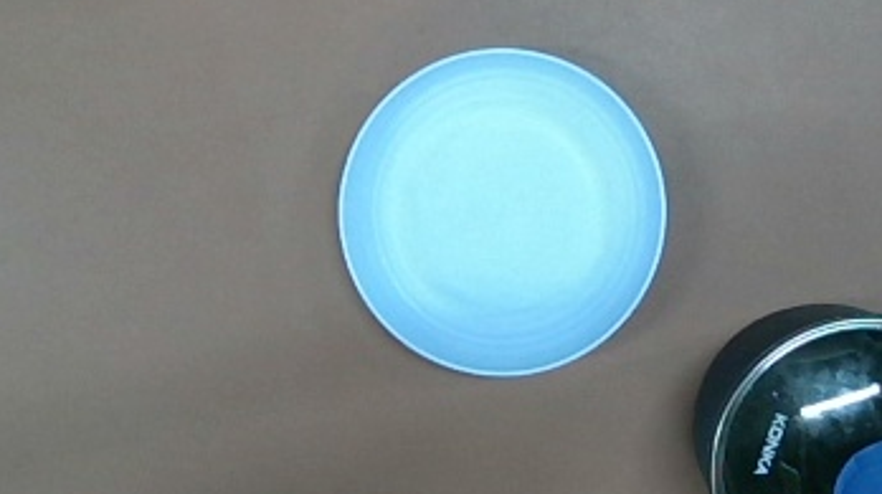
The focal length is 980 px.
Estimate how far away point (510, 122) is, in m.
0.61
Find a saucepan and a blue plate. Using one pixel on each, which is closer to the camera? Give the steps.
Saucepan: at (862, 454), depth ≈ 51.8 cm
Blue plate: at (503, 211), depth ≈ 61.8 cm
Comparison: 51.8 < 61.8
Answer: saucepan
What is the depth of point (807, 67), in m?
0.60
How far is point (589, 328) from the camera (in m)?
0.61
